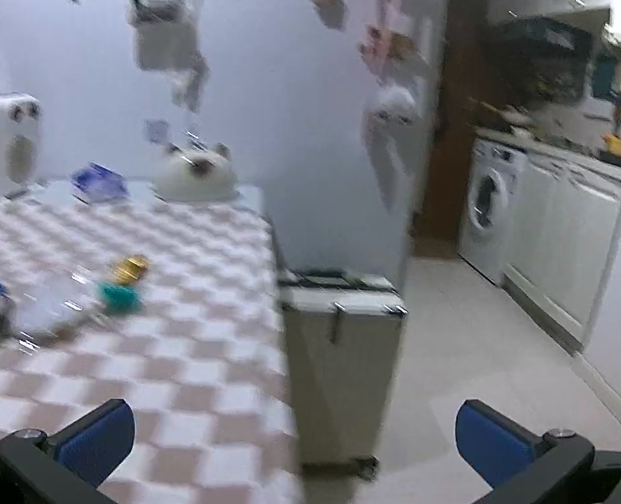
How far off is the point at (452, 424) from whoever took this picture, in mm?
Around 1526mm.
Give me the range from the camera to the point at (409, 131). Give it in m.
Around 1.193m.
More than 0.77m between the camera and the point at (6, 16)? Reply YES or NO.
YES.
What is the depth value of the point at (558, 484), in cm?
Around 7.2cm.
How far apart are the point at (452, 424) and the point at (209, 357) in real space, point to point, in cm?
Around 131.7cm.
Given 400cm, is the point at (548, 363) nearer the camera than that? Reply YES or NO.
YES.
